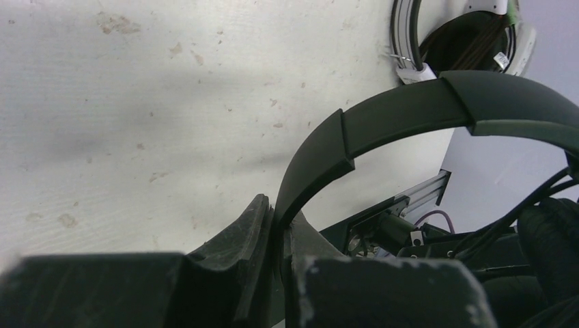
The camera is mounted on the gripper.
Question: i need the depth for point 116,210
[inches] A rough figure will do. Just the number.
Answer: 8

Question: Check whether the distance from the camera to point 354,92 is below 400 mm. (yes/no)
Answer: Yes.

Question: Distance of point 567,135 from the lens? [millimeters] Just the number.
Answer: 69

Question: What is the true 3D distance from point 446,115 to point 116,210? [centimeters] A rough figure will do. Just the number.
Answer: 21

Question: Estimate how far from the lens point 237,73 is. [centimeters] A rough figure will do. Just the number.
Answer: 23

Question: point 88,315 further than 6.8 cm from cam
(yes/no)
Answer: No.

